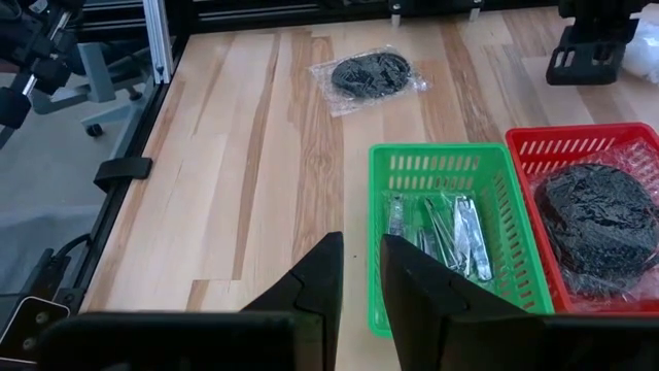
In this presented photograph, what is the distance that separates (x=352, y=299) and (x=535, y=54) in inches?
14.95

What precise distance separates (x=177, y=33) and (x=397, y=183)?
415 millimetres

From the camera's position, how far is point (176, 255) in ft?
1.028

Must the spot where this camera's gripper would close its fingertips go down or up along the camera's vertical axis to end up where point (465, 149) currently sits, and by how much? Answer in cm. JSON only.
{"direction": "up", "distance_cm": 5.0}

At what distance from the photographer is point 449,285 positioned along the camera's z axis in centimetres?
6.9

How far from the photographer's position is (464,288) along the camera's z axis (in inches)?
2.69

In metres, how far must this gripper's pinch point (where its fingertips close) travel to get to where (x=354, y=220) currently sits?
0.207

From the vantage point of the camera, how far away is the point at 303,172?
0.351 meters

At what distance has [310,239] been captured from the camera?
310mm

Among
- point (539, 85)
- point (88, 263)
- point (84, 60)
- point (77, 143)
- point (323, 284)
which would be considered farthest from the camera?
point (77, 143)

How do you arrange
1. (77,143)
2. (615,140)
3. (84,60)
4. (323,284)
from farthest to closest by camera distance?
(77,143), (84,60), (615,140), (323,284)

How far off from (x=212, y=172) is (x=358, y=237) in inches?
6.87

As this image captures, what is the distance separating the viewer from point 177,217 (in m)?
0.336

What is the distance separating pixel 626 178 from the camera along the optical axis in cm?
26.0

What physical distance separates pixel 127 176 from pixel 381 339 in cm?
31.0

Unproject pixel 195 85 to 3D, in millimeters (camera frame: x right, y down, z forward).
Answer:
(-178, -137, 446)

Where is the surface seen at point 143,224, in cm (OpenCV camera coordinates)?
(-18.6, 3.7, 33.5)

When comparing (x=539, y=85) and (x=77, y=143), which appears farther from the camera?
(x=77, y=143)

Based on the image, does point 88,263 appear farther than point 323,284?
Yes

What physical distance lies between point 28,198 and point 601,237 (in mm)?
2050

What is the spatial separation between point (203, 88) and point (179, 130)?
0.245 feet

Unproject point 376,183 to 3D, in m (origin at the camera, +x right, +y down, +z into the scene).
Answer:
(0.042, -0.003, 0.294)

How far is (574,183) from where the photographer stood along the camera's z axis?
272mm

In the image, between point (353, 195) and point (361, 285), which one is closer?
point (361, 285)

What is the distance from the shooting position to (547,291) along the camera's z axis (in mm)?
211

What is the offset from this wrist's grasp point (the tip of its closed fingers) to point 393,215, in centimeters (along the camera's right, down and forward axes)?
(4.9, 0.7, 19.6)

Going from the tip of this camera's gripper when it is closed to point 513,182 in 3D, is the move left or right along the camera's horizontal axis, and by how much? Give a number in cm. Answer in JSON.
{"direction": "right", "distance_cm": 13.1}
